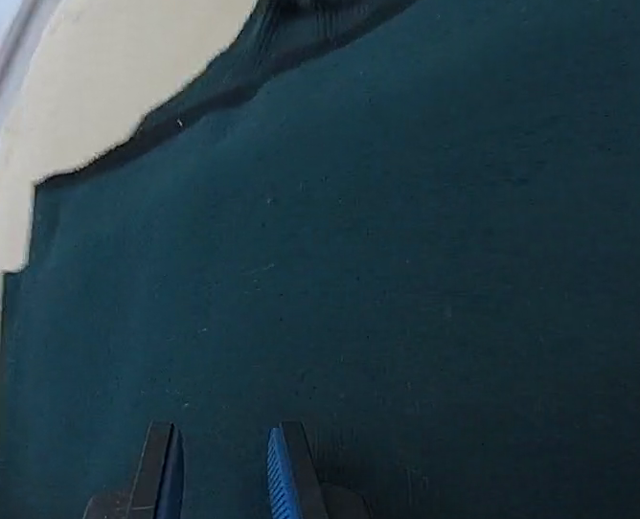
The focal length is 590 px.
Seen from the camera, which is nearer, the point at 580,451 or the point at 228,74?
the point at 580,451

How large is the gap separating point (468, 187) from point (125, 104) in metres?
0.258

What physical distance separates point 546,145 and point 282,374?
0.092 meters

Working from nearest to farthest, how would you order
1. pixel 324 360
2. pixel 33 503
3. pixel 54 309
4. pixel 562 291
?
pixel 562 291
pixel 324 360
pixel 33 503
pixel 54 309

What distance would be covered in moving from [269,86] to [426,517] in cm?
16.8

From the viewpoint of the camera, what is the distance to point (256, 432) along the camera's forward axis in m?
0.158

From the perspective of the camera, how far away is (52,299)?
0.275 metres

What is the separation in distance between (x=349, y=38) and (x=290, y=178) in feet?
0.192

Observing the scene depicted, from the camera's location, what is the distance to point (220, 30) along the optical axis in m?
0.292

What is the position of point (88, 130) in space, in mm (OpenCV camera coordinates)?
(-152, -88, 370)

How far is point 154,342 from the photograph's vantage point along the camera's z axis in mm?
203

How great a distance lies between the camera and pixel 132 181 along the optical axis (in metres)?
0.268

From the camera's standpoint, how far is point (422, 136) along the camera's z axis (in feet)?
0.529

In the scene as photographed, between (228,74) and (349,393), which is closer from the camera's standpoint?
(349,393)

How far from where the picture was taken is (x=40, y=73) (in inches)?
22.51

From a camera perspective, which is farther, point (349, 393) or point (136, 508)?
point (349, 393)

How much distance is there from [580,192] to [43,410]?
8.86 inches

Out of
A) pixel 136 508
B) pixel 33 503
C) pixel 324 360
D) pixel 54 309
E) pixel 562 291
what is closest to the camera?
pixel 136 508

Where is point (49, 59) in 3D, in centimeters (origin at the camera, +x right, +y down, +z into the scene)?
(-28.1, -22.0, 56.5)

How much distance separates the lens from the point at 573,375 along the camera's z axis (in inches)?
4.39

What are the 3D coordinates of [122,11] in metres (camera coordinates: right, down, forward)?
(-0.157, -0.209, 0.445)

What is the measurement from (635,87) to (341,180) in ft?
0.292

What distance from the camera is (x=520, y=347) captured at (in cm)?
12.1
